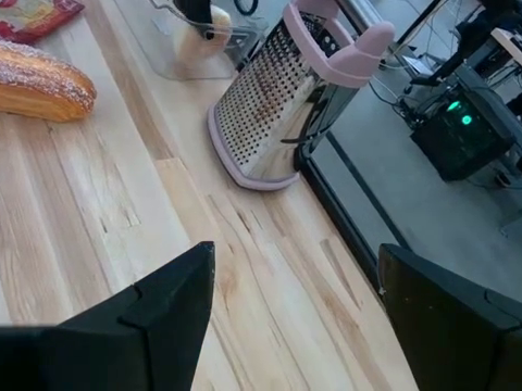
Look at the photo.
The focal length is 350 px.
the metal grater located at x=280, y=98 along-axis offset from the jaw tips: 32 centimeters
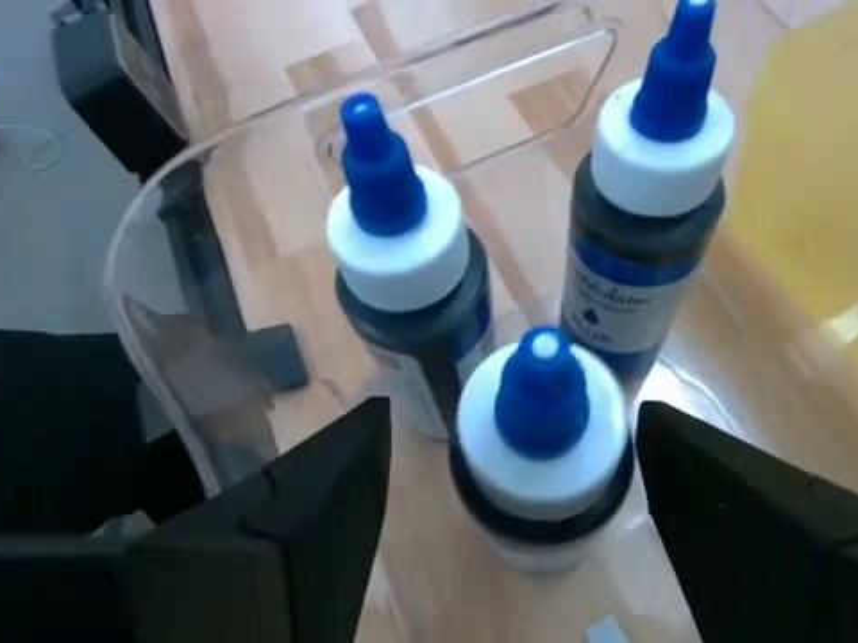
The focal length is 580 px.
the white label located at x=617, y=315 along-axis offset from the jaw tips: 5 centimeters
